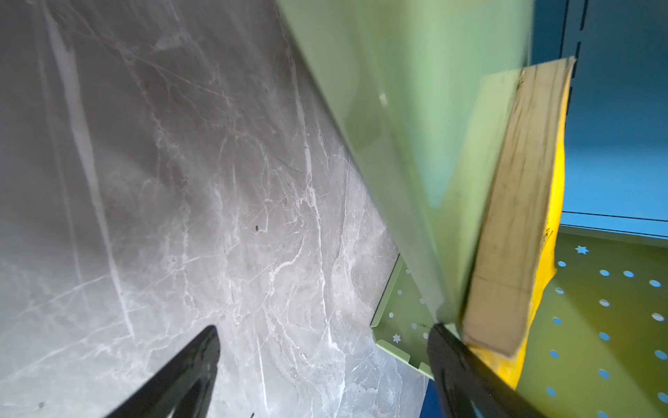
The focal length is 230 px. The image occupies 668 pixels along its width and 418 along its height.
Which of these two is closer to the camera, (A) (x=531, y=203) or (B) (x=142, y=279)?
(A) (x=531, y=203)

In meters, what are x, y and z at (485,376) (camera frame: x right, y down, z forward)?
(0.047, 0.047, 0.068)

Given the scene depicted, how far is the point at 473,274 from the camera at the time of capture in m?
0.082

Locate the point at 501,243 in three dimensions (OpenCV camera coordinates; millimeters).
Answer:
(64, 13, 84)

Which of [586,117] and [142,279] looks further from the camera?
[586,117]

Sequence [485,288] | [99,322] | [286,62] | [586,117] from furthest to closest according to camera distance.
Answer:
[586,117]
[286,62]
[99,322]
[485,288]

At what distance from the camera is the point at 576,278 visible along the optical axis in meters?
0.238

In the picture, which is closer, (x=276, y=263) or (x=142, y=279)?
(x=142, y=279)

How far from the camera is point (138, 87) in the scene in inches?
4.34

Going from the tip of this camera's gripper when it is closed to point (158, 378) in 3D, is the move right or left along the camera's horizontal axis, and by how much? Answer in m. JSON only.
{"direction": "left", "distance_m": 0.045}

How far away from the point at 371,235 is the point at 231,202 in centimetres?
17.4

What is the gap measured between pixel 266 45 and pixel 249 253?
131 mm

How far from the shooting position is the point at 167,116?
119mm

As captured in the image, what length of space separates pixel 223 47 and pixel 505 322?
0.177 m

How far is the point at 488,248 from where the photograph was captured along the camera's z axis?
8.5cm

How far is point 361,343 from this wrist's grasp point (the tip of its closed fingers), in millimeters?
224

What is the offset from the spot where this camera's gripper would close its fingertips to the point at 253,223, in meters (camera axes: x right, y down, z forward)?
(-0.049, -0.039, 0.067)

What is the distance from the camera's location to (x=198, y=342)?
0.079 m

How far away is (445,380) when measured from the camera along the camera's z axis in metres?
0.086

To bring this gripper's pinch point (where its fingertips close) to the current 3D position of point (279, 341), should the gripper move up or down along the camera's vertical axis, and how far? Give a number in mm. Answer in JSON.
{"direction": "down", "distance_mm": 52}

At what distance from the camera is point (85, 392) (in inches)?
4.23

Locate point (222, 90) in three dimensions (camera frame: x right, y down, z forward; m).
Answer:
(-0.060, -0.063, 0.138)

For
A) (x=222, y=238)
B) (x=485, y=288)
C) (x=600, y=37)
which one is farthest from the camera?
(x=600, y=37)

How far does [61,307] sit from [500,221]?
0.182 metres

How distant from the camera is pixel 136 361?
12.0 centimetres

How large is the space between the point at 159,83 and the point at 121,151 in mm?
36

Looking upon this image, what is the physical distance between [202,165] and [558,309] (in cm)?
33.8
